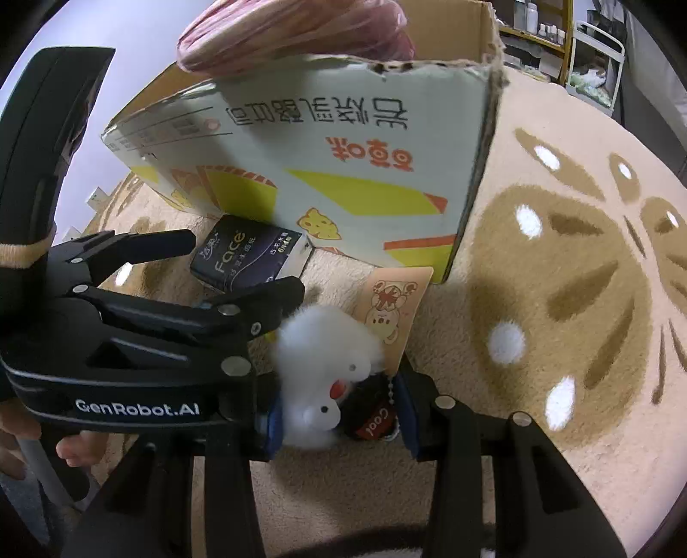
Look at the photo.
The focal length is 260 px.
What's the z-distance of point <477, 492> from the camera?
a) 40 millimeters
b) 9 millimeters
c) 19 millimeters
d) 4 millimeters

a) 40 millimeters

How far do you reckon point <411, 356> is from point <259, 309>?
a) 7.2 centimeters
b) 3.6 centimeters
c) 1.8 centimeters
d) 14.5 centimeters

a) 7.2 centimeters

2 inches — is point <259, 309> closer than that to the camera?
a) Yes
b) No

b) No

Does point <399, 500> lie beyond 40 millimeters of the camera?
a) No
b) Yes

b) Yes

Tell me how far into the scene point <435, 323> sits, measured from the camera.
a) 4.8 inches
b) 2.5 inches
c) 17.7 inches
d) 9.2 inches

a) 4.8 inches

